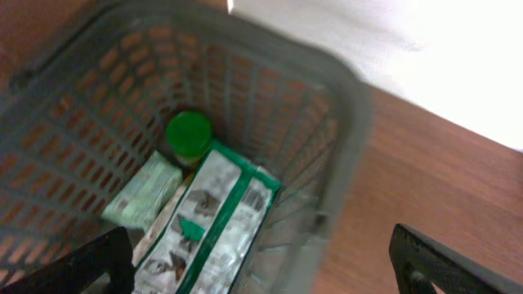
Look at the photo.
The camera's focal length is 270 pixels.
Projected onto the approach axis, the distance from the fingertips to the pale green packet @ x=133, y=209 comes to 24.3 centimeters.
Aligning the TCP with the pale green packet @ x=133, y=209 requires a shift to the left.
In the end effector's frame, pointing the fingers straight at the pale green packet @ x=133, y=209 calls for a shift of 19.3 centimeters to the left and 18.5 centimeters down.
